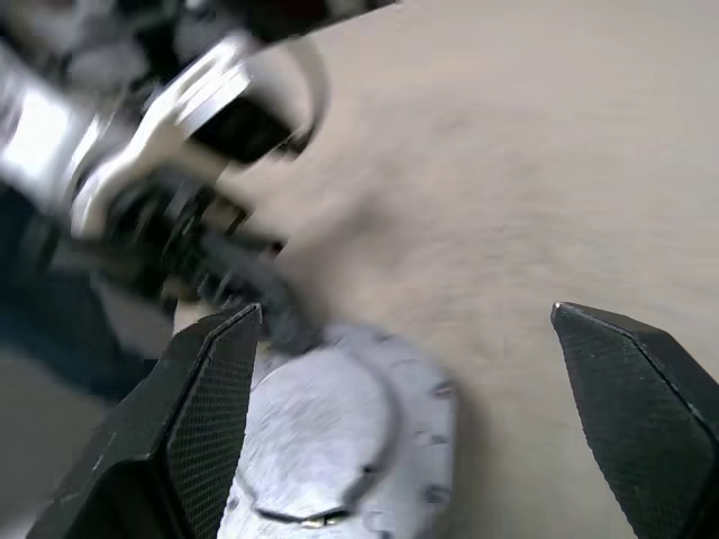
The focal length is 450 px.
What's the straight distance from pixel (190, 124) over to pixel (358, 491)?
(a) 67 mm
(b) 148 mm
b
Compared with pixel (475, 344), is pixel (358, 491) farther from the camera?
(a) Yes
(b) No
b
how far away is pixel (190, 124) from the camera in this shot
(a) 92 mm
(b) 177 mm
b
